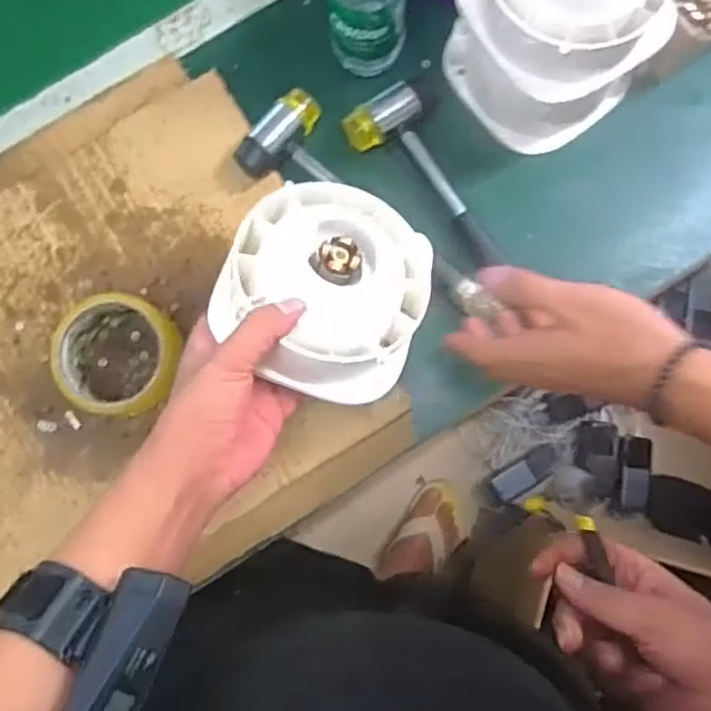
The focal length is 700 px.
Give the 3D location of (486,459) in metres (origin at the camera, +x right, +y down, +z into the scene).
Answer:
(0.241, 0.191, 1.291)

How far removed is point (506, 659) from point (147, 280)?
0.39m

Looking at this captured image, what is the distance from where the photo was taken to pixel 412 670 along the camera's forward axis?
15.76 inches

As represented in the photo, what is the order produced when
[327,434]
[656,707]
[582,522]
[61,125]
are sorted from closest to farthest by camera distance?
[656,707]
[582,522]
[327,434]
[61,125]

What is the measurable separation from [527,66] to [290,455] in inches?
13.46

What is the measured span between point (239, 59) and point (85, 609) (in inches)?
18.20

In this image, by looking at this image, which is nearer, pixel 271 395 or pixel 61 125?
pixel 271 395

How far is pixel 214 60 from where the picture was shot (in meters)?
0.60

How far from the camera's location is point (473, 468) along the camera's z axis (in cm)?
129.5

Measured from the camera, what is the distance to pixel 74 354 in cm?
54.8

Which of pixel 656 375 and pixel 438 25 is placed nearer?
pixel 656 375

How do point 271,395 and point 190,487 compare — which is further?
point 271,395

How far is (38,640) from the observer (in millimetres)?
328

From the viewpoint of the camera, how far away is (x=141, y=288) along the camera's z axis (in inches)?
22.77

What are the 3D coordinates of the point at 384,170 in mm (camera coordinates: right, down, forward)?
(24, -158, 587)

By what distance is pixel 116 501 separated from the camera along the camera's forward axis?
37.2 centimetres

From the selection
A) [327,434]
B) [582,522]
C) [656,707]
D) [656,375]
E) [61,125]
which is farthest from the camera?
[61,125]

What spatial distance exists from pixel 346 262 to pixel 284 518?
0.752 ft

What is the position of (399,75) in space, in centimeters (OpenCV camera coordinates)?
(3.8, -24.6, 60.3)

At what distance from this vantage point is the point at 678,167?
58.4cm

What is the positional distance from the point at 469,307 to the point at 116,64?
0.38 m

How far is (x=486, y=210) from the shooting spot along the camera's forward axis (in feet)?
1.94

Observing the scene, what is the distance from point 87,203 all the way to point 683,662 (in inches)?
21.53
